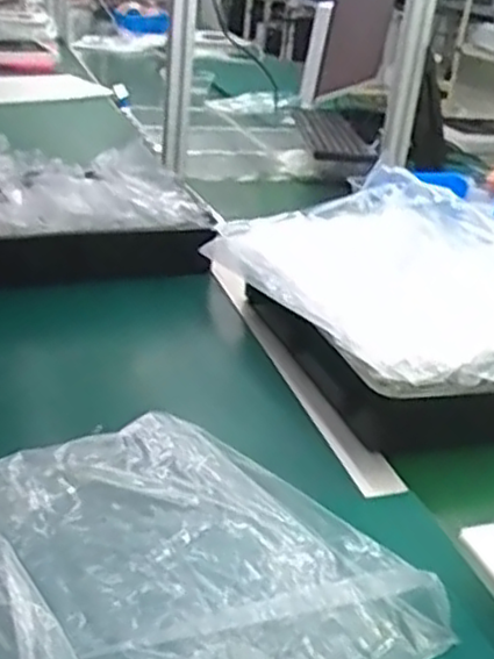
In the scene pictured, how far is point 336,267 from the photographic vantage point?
3.671 feet

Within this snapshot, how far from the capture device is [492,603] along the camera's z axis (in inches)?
26.95

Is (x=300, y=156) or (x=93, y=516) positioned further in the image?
(x=300, y=156)

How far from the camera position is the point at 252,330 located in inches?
42.79

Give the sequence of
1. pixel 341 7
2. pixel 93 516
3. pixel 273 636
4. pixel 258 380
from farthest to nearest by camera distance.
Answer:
pixel 341 7
pixel 258 380
pixel 93 516
pixel 273 636

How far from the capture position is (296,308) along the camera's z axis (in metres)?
0.89

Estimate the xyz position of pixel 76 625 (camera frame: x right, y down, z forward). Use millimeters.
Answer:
(-126, 218, 585)

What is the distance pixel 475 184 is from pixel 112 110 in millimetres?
1002

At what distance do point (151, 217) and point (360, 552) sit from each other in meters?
0.63

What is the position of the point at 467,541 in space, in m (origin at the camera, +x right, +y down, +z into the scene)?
(0.174, 0.166, 0.639)

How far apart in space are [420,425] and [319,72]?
4.084 feet

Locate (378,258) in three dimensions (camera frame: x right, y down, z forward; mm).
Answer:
(178, -96, 1122)

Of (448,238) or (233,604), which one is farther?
(448,238)

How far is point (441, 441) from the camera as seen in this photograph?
84.0 cm

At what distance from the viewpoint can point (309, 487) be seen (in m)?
0.82

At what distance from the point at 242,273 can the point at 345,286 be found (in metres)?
0.15

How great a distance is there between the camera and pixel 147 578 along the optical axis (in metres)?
0.63

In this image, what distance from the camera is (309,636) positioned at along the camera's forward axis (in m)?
0.58

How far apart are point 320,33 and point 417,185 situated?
0.89m

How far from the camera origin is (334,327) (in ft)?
2.80

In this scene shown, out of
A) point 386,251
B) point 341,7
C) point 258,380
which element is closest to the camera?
point 258,380

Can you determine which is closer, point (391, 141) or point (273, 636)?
point (273, 636)

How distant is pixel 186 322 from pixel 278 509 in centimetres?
51.9
